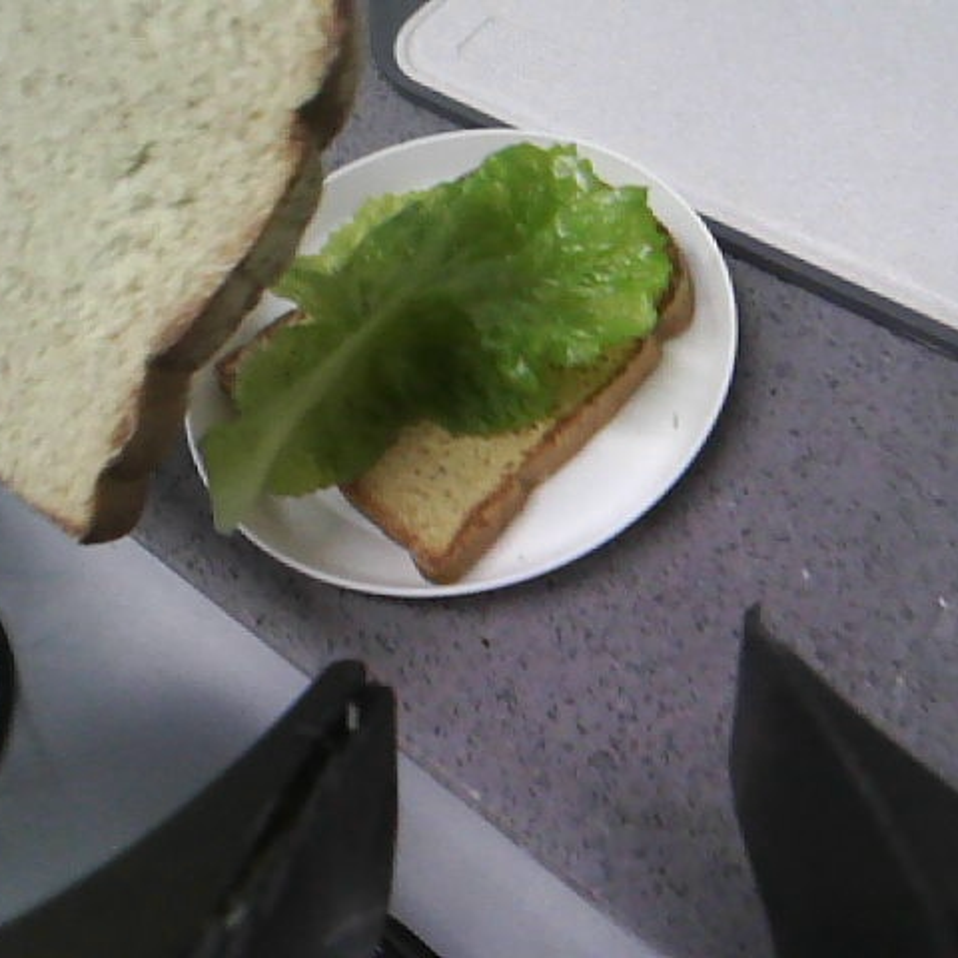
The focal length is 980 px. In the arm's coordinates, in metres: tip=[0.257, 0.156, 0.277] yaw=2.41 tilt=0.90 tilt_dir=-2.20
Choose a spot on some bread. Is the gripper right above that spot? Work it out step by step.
Bread: at (116, 174)
Going straight down, the gripper lands at: (649, 900)
Error right in the image ≈ -0.087 m
Error up in the image ≈ 0.116 m
Image right, in the arm's axes = (cos(yaw), sin(yaw)) = (cos(2.41), sin(2.41)) = (-0.744, 0.668)
Image up, in the arm's axes = (-sin(yaw), cos(yaw)) = (-0.668, -0.744)
Move = error right × image right + error up × image up = -0.087 × (-0.744, 0.668) + 0.116 × (-0.668, -0.744) = (-0.013, -0.144) m
Goal = tip + move = (0.257, 0.156) + (-0.013, -0.144) = (0.244, 0.012) m
Distance to move = √((-0.013)² + (-0.144)²) = 0.145 m
Lined up (within 0.02 m)? 0.145 ≥ 0.02, so no
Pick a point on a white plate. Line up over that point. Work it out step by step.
White plate: at (639, 454)
Going straight down, the gripper lands at: (649, 900)
Error right in the image ≈ 0.007 m
Error up in the image ≈ 0.126 m
Image right, in the arm's axes = (cos(yaw), sin(yaw)) = (cos(2.41), sin(2.41)) = (-0.744, 0.668)
Image up, in the arm's axes = (-sin(yaw), cos(yaw)) = (-0.668, -0.744)
Move = error right × image right + error up × image up = 0.007 × (-0.744, 0.668) + 0.126 × (-0.668, -0.744) = (-0.089, -0.089) m
Goal = tip + move = (0.257, 0.156) + (-0.089, -0.089) = (0.168, 0.067) m
Distance to move = √((-0.089)² + (-0.089)²) = 0.126 m
Lined up before the move (within 0.02 m)? 0.126 ≥ 0.02, so no
